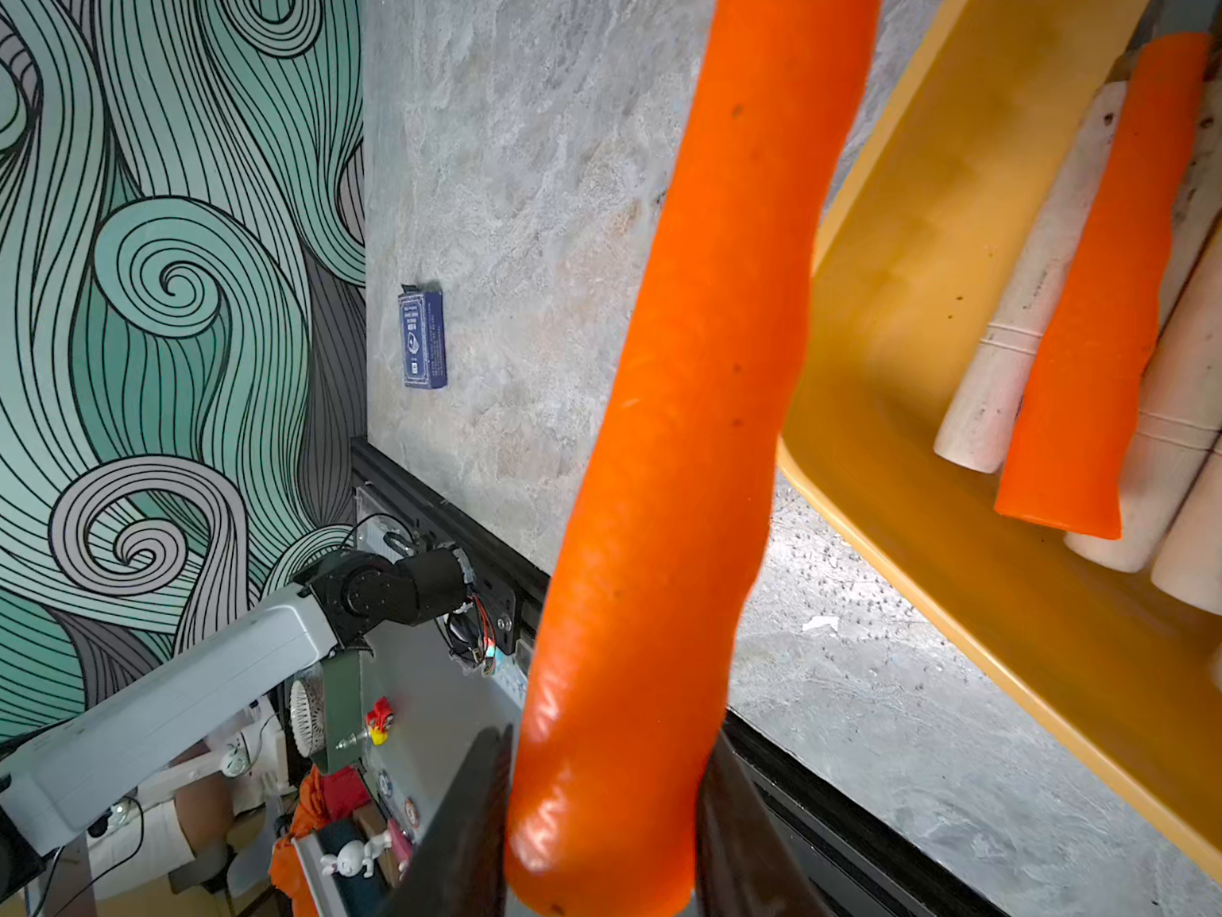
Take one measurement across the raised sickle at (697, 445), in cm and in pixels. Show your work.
Actual size: about 2.4 cm
Edges: (602, 425), (776, 462)
Size in the image = sqrt((776 - 602)^2 + (462 - 425)^2) = 178 px
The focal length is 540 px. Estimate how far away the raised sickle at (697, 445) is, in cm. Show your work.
Distance = focal length * actual size / size in the image = 540 * 2.4 / 178 = 7.3 cm
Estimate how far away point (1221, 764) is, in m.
0.167
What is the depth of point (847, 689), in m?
0.292
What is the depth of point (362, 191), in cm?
68.7
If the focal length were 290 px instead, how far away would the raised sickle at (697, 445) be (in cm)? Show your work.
Distance = focal length * actual size / size in the image = 290 * 2.4 / 178 = 3.9 cm
